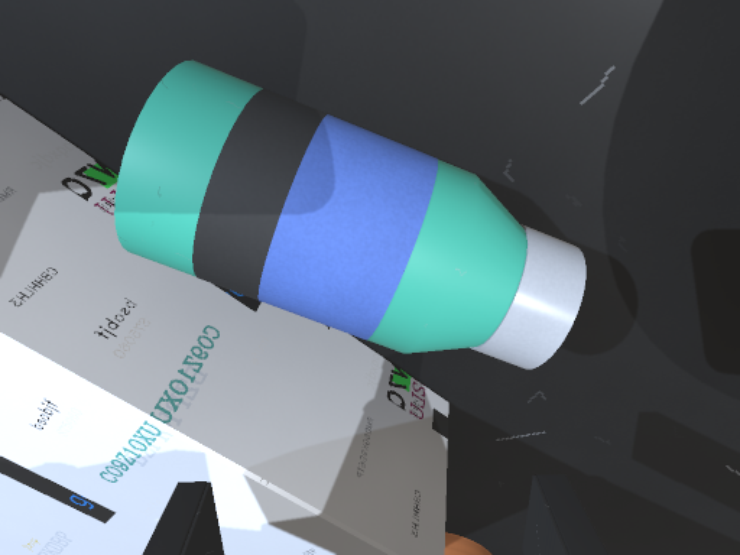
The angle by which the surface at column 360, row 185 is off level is 54°.
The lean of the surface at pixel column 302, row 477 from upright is 0°.
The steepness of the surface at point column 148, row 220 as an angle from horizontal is 1°.
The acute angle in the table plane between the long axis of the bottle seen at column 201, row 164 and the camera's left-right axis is 20°.
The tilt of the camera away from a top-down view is 36°.
